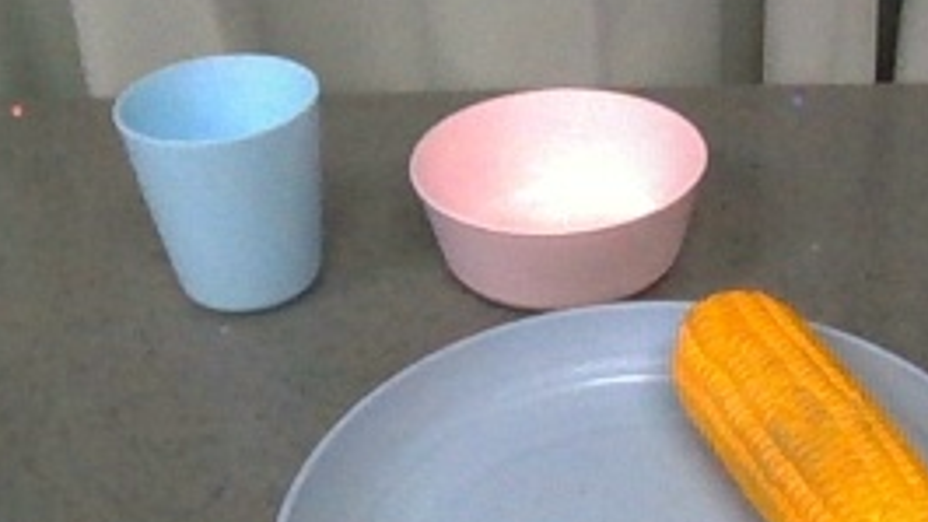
### Looking at the picture, what's the actual width of the blue cup at <201, 110>? Report lengths in meters. Number only.
0.066

### How long is the blue cup at <201, 110> from one end to the other? Report lengths in meters. Number only.
0.102

### I need to know which is nearer the camera, the corn at <817, 453> or the pink bowl at <562, 190>.
corn

### How far off is the blue cup at <201, 110> from whoever took this picture? Report lengths in meters. Number only.
0.561

